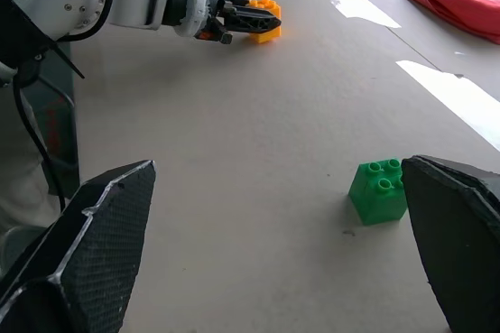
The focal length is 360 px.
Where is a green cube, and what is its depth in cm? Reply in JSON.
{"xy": [375, 193], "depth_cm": 23.5}
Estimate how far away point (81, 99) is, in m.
0.347
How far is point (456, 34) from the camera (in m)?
0.440
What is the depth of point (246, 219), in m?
0.258
